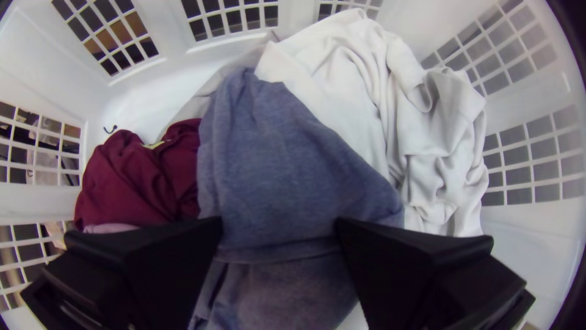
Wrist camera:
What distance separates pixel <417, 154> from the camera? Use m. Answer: 0.136 m.
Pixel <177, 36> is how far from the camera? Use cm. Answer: 18.0 cm.
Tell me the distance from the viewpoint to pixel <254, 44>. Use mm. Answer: 219 mm.
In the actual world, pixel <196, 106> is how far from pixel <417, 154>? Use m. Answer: 0.217 m.
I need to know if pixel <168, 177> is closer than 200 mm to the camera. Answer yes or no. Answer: Yes.
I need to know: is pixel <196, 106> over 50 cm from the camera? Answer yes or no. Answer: No.
